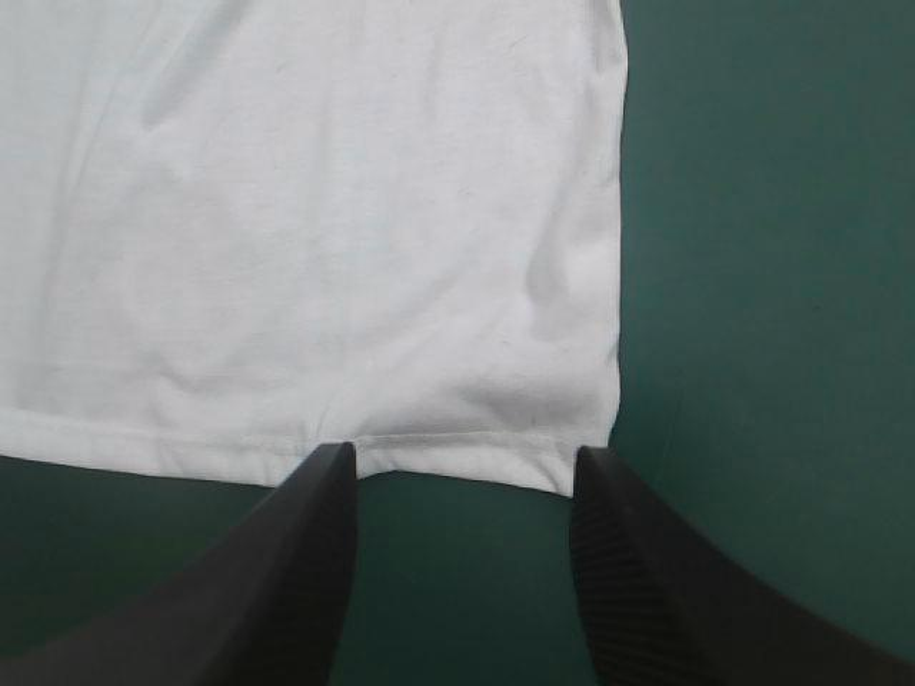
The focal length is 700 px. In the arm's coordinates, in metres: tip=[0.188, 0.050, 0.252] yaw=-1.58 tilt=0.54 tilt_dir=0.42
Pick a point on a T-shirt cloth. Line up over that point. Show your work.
T-shirt cloth: pixel (300, 225)
Where the gripper would land: (556, 444)
Offset right in the image ≈ -0.114 m
Offset up in the image ≈ 0.093 m
Image right, in the arm's axes = (cos(yaw), sin(yaw)) = (cos(-1.58), sin(-1.58)) = (-0.009, -1.000)
Image up, in the arm's axes = (-sin(yaw), cos(yaw)) = (1.000, -0.009)
Move = offset right × image right + offset up × image up = -0.114 × (-0.009, -1.000) + 0.093 × (1.000, -0.009) = (0.094, 0.113) m
Target = tip + move = (0.188, 0.050) + (0.094, 0.113) = (0.282, 0.163) m
Distance to move = √(0.094² + 0.113²) = 0.147 m
Lined up already (within 0.02 m)? 0.147 ≥ 0.02, so no
